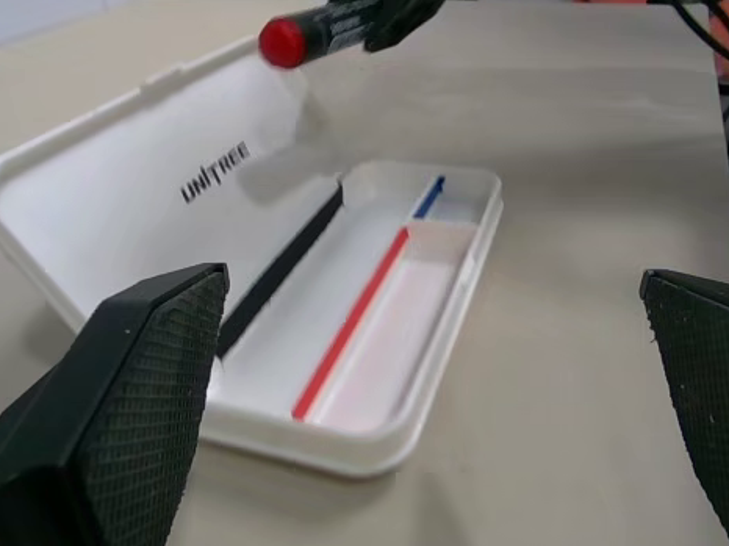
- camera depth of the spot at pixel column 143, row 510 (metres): 0.071
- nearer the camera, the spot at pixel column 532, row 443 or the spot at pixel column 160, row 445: spot at pixel column 160, row 445
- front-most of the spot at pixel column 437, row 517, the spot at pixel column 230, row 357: spot at pixel column 437, row 517
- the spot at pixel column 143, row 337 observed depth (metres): 0.073
